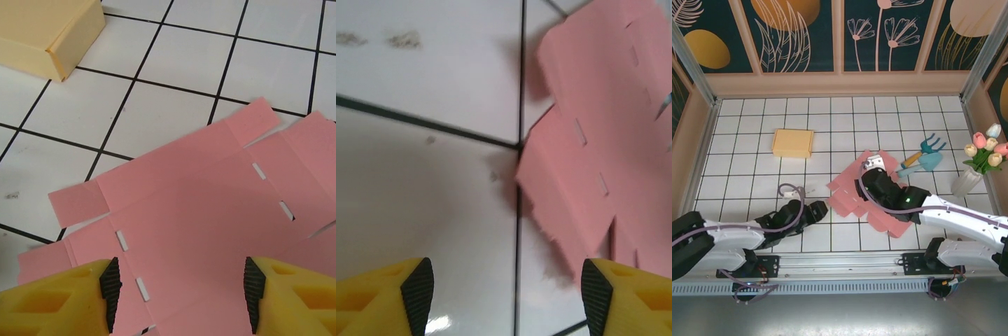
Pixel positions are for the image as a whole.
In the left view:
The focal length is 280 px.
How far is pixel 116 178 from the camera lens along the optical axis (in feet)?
0.901

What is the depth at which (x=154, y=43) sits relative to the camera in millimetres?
351

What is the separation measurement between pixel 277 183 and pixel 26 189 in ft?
0.806

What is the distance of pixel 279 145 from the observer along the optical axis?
277mm

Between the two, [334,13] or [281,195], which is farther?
[334,13]

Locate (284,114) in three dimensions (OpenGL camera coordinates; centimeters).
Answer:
(12.5, 5.7, -29.3)

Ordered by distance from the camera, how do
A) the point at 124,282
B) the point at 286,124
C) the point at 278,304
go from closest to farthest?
the point at 278,304 → the point at 124,282 → the point at 286,124

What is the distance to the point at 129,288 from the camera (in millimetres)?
230

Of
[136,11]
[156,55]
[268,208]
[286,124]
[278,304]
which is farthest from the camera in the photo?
[136,11]

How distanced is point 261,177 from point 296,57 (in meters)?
0.167

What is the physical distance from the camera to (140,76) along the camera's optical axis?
330 mm

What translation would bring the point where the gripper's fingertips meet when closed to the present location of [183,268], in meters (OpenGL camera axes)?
(0.008, -0.051, -0.141)

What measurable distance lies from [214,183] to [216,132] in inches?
2.24

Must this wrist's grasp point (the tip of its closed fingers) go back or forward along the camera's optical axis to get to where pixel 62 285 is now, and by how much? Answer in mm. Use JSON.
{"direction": "back", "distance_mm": 21}

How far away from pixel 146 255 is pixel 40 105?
0.212 metres

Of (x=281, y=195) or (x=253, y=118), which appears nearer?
(x=281, y=195)

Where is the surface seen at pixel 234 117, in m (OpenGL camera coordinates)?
(0.071, 0.054, -0.295)

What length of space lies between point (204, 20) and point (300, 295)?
37.4 centimetres

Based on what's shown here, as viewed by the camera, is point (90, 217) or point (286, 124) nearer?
point (90, 217)

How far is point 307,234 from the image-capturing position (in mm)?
238

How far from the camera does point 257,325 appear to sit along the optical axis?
0.080m

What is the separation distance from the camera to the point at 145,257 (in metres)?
0.240

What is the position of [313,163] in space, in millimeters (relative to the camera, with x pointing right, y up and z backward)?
(142, 4, -266)

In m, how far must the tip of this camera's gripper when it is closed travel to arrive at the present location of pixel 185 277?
0.149

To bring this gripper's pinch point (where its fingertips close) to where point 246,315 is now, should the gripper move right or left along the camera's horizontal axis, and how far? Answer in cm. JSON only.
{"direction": "right", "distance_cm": 5.8}

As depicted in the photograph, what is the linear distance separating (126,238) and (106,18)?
30.1 cm

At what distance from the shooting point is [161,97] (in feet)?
1.029
